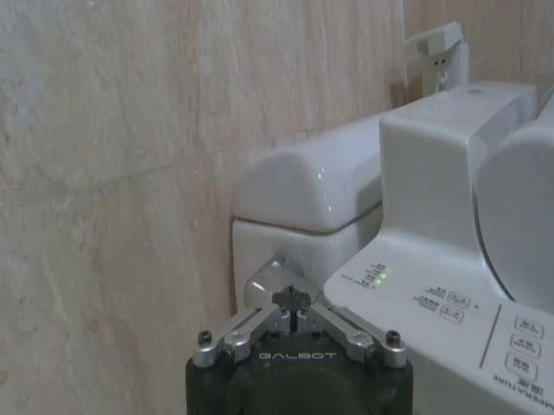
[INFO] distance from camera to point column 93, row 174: 27.9 centimetres
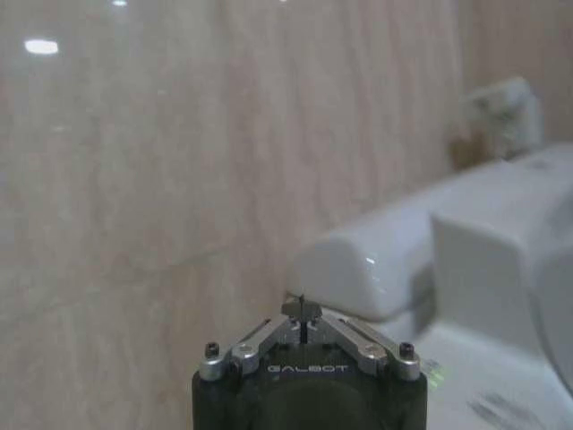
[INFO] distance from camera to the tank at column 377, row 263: 28.5 centimetres
